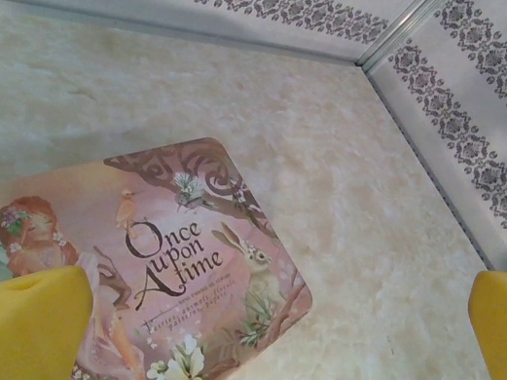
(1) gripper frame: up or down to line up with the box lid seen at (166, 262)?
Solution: For pointing at the box lid seen at (166, 262), the required vertical shift in the gripper's frame is down.
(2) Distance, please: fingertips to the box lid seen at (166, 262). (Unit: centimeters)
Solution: The box lid seen at (166, 262) is 20.0 centimetres away.
